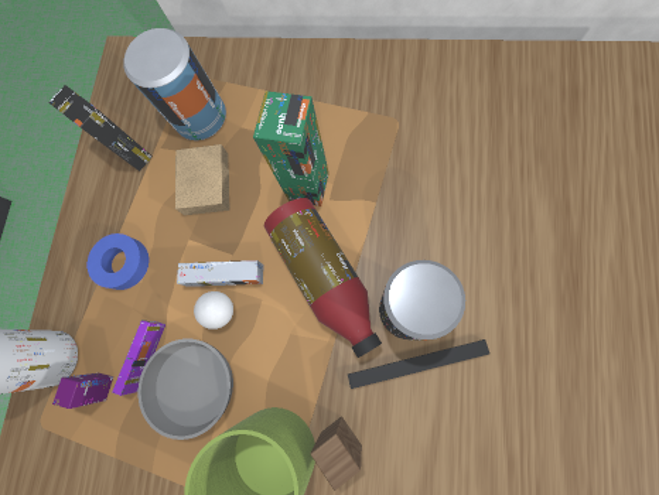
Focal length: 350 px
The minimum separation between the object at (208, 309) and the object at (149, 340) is 49 mm.
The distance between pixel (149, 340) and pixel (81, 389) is 79 mm.
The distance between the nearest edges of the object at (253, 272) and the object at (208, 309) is 10 mm.
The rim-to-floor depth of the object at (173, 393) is 21 mm.
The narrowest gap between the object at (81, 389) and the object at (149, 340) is 26 mm.
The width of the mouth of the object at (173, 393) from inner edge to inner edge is 98 mm.
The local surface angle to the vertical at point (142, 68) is 90 degrees.
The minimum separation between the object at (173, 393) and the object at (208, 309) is 15 mm.
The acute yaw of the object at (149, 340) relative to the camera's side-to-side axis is 72 degrees.
